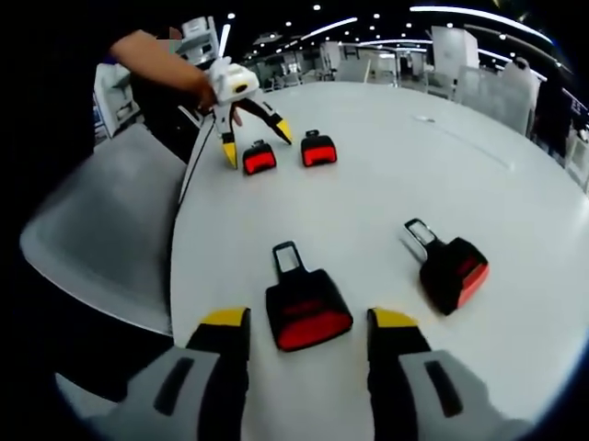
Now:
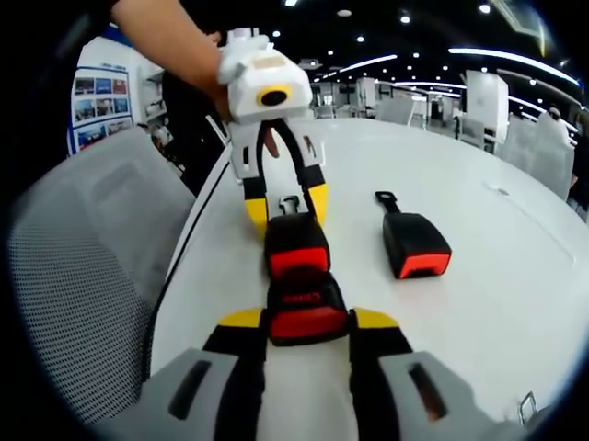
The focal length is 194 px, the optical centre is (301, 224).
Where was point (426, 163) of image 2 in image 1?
[362, 111]
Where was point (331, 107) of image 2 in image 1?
[297, 74]
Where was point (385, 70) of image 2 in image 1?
[347, 32]
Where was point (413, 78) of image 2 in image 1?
[378, 37]
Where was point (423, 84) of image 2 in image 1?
[389, 42]
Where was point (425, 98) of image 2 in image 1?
[393, 55]
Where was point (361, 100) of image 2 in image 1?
[326, 64]
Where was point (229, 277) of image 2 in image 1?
[216, 194]
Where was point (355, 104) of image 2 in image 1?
[321, 68]
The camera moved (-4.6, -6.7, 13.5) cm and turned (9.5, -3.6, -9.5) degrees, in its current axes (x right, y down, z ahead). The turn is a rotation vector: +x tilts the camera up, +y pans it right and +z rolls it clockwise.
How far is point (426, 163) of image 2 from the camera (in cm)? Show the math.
In image 1: (362, 111)
Lens distortion: too large to triangulate
Depth by eye ≈ 39.0 cm
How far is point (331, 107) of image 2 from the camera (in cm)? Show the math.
In image 1: (297, 74)
Lens distortion: too large to triangulate
Depth by eye ≈ 495.9 cm
